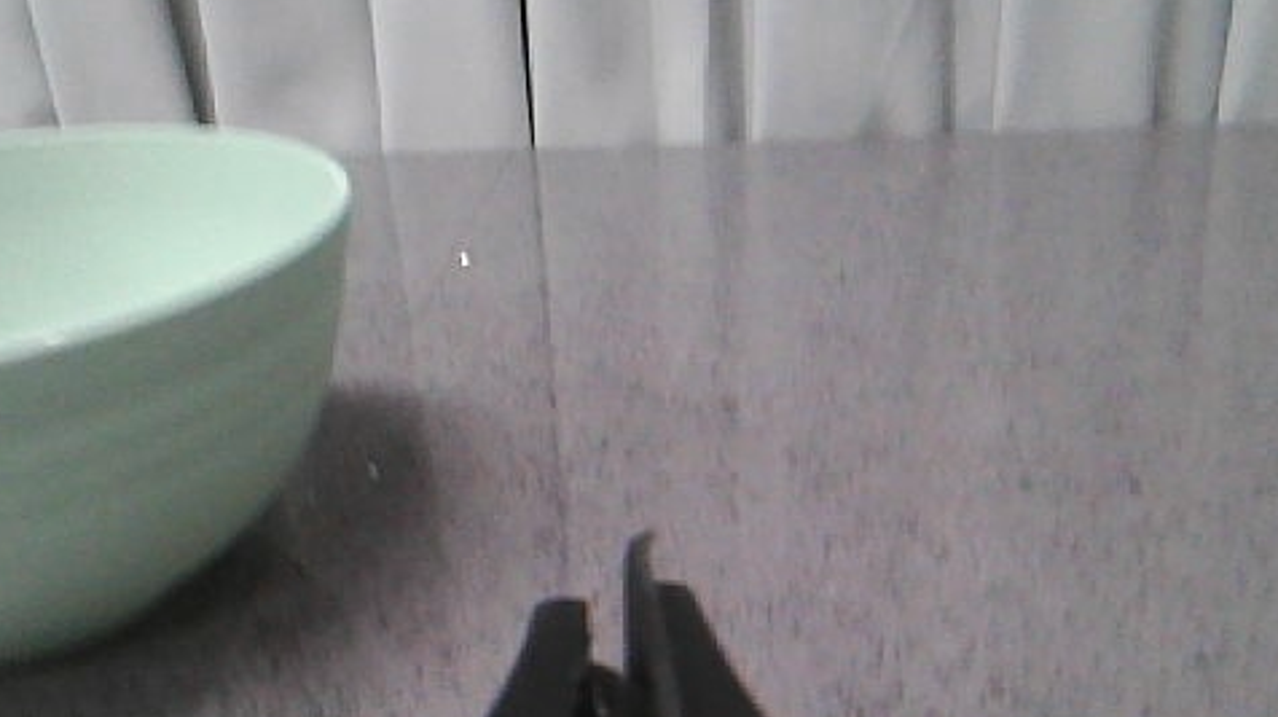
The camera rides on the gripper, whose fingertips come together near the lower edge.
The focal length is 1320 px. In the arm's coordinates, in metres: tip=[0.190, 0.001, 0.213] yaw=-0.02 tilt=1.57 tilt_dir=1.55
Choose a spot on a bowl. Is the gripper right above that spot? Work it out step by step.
Bowl: at (38, 353)
Spot straight below the gripper: below the image
Offset right in the image: about -0.109 m
Offset up in the image: about 0.132 m
Image right, in the arm's axes = (cos(yaw), sin(yaw)) = (cos(-0.02), sin(-0.02)) = (1.000, -0.020)
Image up, in the arm's axes = (-sin(yaw), cos(yaw)) = (0.020, 1.000)
Move = offset right * image right + offset up * image up = -0.109 * (1.000, -0.020) + 0.132 * (0.020, 1.000) = (-0.106, 0.134) m
Goal = tip + move = (0.190, 0.001) + (-0.106, 0.134) = (0.084, 0.135) m
Length of the move = sqrt((-0.106)^2 + 0.134^2) = 0.171 m
Lined up (within 0.02 m)? 0.171 >= 0.02, so no
